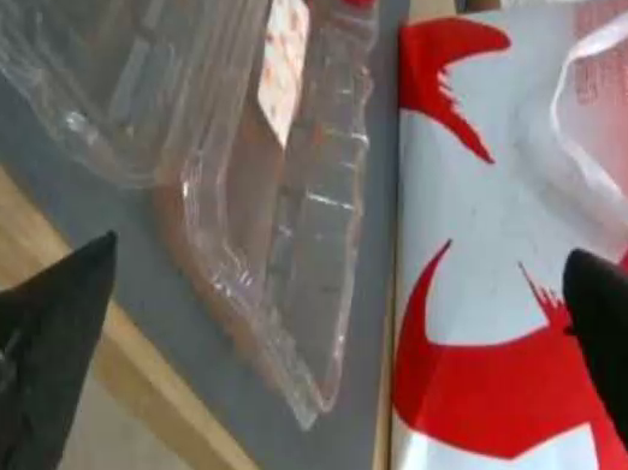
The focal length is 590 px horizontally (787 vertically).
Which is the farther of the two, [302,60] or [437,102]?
[437,102]

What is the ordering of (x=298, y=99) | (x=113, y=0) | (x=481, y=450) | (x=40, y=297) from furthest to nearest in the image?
(x=481, y=450) → (x=298, y=99) → (x=113, y=0) → (x=40, y=297)

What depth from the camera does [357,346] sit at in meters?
0.35

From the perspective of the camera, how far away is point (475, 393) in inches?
14.38

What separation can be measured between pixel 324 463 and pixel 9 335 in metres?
0.23

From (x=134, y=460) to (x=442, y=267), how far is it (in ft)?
4.39

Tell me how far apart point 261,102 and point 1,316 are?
0.15 meters

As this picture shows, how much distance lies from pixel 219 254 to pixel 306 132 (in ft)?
0.38

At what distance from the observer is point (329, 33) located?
28.5 cm

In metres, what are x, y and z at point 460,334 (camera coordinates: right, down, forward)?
(0.093, 0.048, 0.376)

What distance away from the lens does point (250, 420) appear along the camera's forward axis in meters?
0.23

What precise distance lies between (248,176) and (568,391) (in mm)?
220

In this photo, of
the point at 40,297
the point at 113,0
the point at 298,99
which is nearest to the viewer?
the point at 40,297

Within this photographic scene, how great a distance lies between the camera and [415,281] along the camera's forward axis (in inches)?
16.12

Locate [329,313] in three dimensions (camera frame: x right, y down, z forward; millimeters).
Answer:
(6, 23, 228)

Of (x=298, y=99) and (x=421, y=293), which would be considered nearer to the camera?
(x=298, y=99)

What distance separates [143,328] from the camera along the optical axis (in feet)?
0.56

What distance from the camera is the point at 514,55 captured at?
0.42 m

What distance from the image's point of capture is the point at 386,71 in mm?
454

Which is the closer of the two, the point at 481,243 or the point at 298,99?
the point at 298,99

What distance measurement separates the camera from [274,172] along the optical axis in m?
0.25

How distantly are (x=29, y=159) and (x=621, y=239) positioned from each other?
0.30m

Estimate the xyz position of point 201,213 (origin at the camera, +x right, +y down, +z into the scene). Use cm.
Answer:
(-3.0, -0.4, 15.4)
